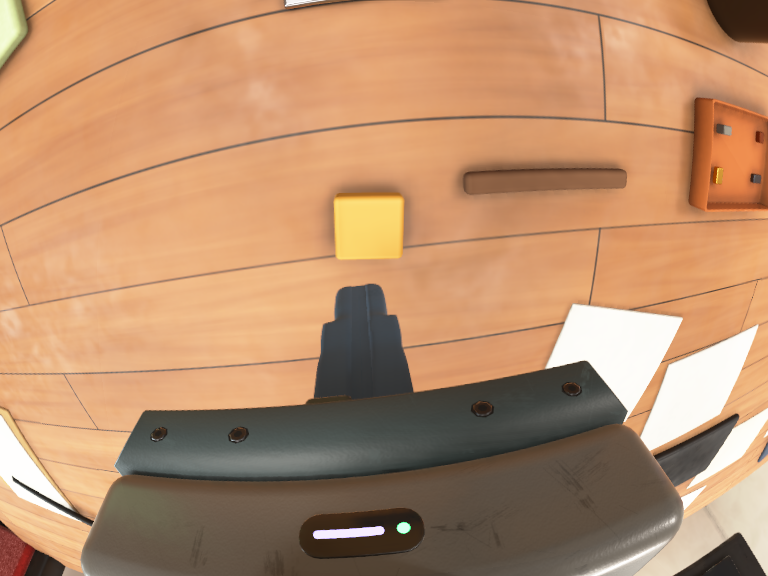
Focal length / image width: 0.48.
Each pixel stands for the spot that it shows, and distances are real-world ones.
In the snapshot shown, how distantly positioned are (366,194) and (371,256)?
47mm

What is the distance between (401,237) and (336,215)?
0.169ft

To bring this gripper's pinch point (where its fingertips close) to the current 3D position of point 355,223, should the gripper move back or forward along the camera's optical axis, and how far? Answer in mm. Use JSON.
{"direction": "forward", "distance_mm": 103}

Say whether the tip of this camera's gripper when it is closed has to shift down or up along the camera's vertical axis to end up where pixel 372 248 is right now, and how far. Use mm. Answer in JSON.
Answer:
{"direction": "up", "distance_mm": 37}

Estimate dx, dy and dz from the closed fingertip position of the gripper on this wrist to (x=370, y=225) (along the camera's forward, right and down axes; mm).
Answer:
(104, 0, -54)

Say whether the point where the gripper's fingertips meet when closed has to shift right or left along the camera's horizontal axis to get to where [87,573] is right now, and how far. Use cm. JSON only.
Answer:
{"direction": "left", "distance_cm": 4.2}

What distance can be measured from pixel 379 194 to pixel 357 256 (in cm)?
5.0

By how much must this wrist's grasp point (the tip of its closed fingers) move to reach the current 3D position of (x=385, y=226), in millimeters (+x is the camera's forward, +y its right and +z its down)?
(105, 11, -53)

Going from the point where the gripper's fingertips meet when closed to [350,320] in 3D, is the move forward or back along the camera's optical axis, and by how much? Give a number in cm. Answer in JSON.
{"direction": "back", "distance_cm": 3.3}

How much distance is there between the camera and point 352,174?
0.883 ft

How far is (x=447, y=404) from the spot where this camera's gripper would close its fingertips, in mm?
96

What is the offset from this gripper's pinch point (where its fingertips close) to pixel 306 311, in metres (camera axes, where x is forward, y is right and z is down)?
(0.154, -0.058, 0.013)

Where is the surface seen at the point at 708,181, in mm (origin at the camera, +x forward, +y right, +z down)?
(258, 331, -109)

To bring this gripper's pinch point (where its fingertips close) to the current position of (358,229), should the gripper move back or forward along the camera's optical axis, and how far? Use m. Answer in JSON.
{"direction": "forward", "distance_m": 0.105}

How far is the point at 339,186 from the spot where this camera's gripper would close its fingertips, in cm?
14.1

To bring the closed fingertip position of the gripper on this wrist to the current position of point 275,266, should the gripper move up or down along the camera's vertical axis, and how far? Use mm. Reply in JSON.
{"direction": "up", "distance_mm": 26}

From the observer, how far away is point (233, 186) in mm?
264

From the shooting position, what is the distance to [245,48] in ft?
0.716

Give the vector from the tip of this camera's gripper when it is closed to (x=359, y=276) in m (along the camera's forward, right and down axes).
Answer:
(0.143, -0.010, -0.017)

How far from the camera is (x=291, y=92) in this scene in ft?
0.780
